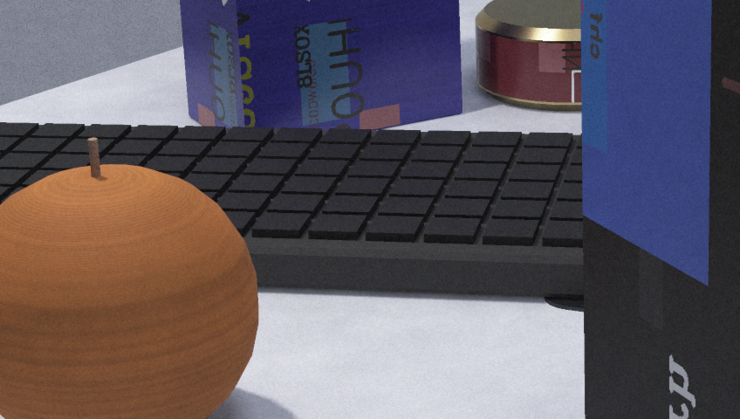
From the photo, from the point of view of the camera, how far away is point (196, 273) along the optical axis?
495 mm

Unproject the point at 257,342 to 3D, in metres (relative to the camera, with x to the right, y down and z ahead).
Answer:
(-0.034, 0.040, 0.591)

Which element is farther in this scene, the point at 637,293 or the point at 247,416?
the point at 247,416

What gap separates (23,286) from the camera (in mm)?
488

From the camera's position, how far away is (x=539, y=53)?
2.614ft

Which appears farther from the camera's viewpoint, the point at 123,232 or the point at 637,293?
the point at 123,232

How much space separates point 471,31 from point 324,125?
180mm

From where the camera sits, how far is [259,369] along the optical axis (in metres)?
0.572

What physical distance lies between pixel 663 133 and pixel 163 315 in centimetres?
15.1

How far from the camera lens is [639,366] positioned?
42.0cm

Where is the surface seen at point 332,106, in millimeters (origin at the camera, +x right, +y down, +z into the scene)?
(-15, -41, 780)

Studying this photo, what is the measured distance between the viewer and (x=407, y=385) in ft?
1.825

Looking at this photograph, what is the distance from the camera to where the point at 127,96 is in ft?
2.817

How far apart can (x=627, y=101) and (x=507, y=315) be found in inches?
8.06

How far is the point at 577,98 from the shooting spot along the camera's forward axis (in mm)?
799

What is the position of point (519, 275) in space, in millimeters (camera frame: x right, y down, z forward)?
(47, 21, 609)

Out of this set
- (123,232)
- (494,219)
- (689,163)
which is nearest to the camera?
(689,163)

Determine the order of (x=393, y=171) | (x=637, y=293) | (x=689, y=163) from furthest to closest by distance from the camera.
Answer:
1. (x=393, y=171)
2. (x=637, y=293)
3. (x=689, y=163)

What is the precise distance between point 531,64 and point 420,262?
20.7 centimetres

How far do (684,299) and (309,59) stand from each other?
0.390 metres

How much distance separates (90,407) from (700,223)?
177 millimetres

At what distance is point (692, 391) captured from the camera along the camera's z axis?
0.401 metres

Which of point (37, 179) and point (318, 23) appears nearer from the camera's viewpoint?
point (37, 179)
